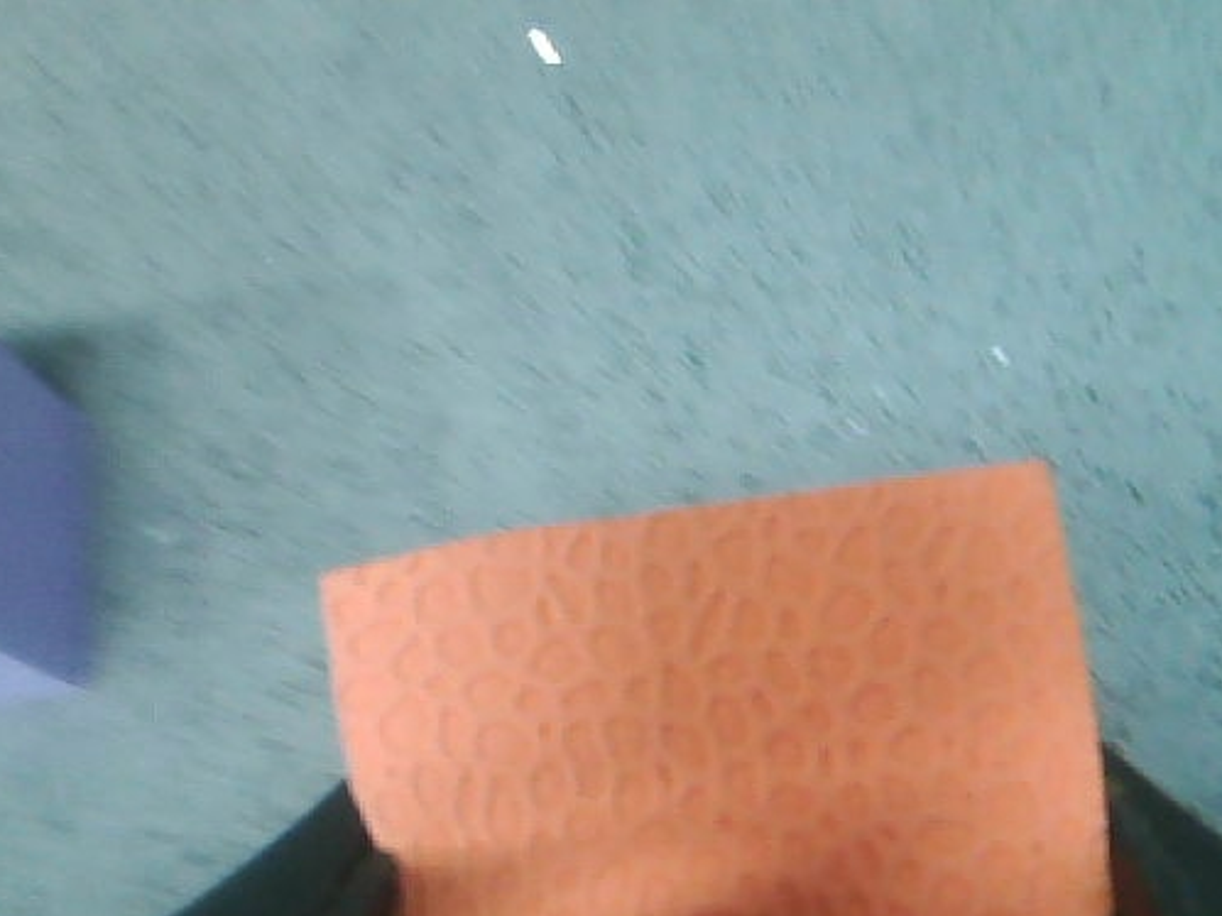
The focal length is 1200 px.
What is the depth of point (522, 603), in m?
0.095
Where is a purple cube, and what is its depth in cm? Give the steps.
Location: (15, 439)
Edge pixels: (19, 361), (19, 696)
Apparent size = 696 − 361 = 335 px
Real size ≈ 6.4 cm
Distance = focal length × real size ÷ apparent size = 1200 × 6.4 ÷ 335 = 22.9 cm
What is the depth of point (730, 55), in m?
0.285
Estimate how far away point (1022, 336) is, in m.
0.257
